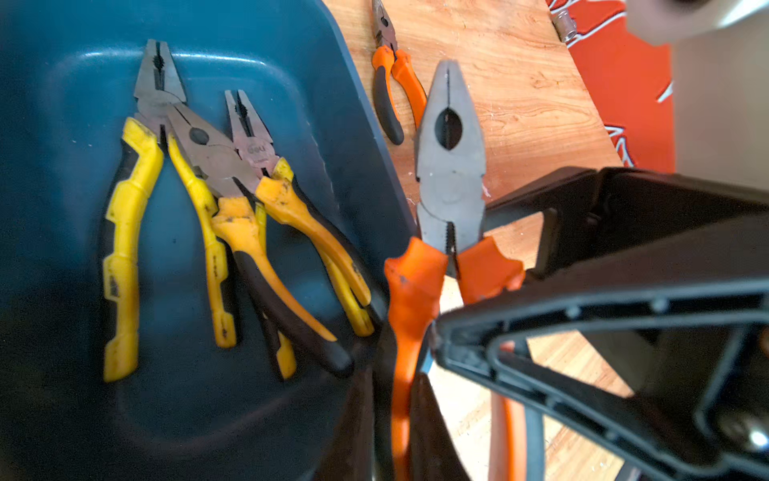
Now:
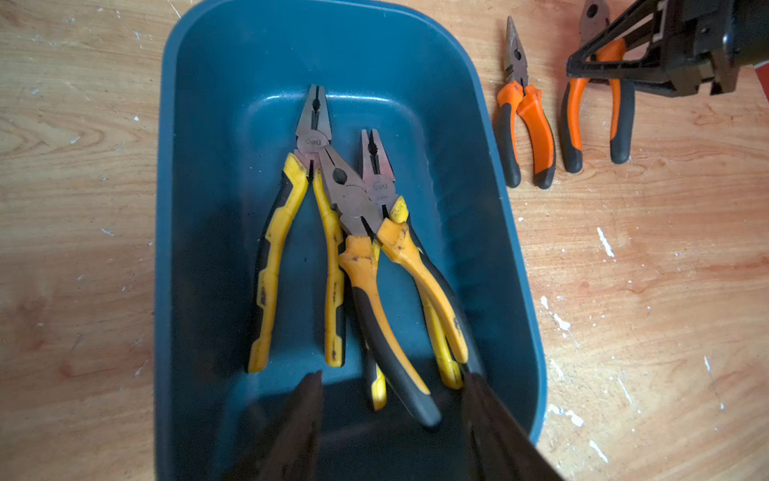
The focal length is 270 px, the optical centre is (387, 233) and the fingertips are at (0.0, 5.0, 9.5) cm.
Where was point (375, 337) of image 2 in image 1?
[269, 300]
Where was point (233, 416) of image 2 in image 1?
[88, 437]
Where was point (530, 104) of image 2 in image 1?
[402, 67]
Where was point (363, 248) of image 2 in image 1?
[238, 208]
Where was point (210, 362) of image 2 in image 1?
[35, 377]
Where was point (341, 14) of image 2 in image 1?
out of view
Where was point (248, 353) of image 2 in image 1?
[102, 357]
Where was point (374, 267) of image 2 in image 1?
[256, 227]
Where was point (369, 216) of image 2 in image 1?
[244, 176]
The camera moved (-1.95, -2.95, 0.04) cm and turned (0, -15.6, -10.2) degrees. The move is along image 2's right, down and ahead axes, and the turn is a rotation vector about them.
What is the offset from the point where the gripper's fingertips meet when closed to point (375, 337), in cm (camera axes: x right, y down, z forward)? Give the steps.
In image 1: (269, 300)
Lens distortion: small
Without the rotation = (269, 300) rotated by (0, 15.6, 10.2) degrees = (340, 281)
Parallax in y = 281 - 337 = -56 px
Pixels from centre = 281 - 233 = 48 px
Depth = (focal length * move down - pixels from centre * move ahead) / parallax = (270 * (-2.95) - 48 * 0.04) / (-56) = (-796.5 - 1.92) / (-56) = -798.42 / (-56) = 14.3 cm
Right of the camera: about -0.6 cm
Down from the camera: about 5.1 cm
Offset = (right, down, depth) - fingertips = (-0.6, 5.1, 14.3) - (0.0, 5.0, 9.5) = (-0.6, 0.1, 4.8) cm
Would the fingertips close on that exact spot? no
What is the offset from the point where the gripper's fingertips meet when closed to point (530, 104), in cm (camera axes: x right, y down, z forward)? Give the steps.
In image 1: (402, 67)
Lens distortion: small, but non-square pixels can throw off triangulation
Depth by eye: about 23.8 cm
Right of the camera: about 12.5 cm
Down from the camera: about -10.7 cm
Offset = (right, down, depth) - fingertips = (12.5, -10.7, 23.8) - (0.0, 5.0, 9.5) = (12.5, -15.7, 14.3) cm
Would the fingertips close on that exact spot? no
